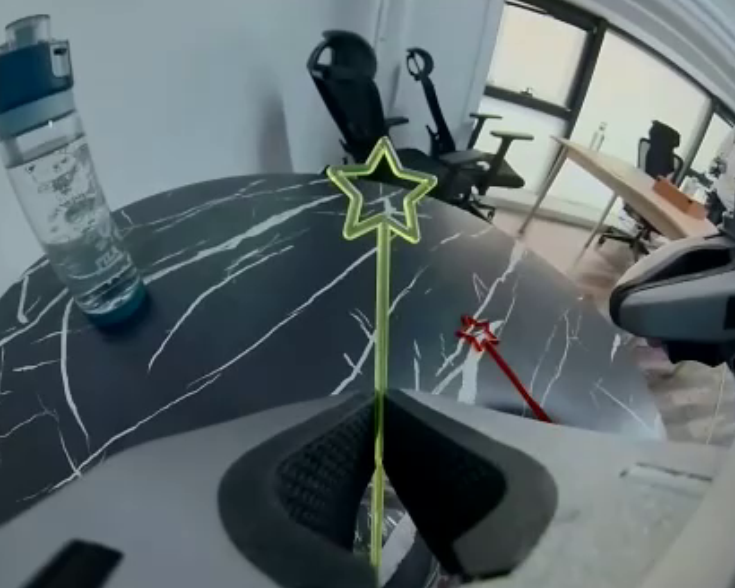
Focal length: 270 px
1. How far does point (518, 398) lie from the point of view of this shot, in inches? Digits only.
8.5
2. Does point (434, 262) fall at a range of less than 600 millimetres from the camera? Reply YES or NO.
YES
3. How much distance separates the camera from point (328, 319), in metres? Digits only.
0.258
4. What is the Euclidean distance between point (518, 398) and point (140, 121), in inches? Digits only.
34.1
